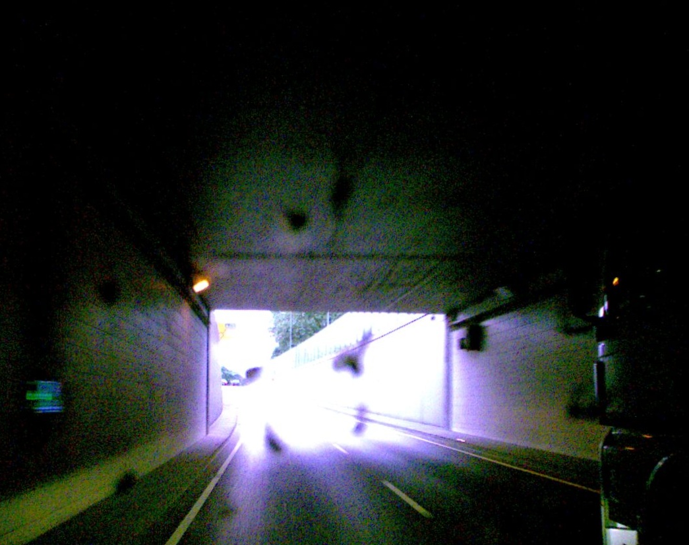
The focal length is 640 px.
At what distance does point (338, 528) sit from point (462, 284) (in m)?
12.3

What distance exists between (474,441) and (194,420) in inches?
316

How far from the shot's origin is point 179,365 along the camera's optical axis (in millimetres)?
15166

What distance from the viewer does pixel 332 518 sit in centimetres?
771

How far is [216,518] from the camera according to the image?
7587mm

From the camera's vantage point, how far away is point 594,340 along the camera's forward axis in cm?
491

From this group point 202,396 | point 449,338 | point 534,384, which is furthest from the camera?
point 449,338

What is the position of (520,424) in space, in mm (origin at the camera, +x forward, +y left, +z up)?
(17187, -4709, -3973)

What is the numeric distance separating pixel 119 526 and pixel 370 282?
1243 cm

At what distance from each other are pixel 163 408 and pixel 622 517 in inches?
403

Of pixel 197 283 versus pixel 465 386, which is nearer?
pixel 197 283

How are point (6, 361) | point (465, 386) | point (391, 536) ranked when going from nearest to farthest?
point (6, 361) → point (391, 536) → point (465, 386)

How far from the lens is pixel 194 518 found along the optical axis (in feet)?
25.2

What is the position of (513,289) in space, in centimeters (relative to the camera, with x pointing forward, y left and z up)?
(1837, -463, -50)

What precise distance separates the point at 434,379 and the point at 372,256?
13192 millimetres

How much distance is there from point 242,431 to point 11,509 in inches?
888

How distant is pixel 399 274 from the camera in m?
16.9

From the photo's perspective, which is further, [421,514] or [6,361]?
[421,514]

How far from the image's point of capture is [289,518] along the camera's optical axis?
25.3ft

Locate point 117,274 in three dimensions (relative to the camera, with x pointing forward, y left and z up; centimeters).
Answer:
(930, 334, 0)

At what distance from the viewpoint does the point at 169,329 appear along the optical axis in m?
13.7

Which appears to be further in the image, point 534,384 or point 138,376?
point 534,384

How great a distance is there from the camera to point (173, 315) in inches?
562
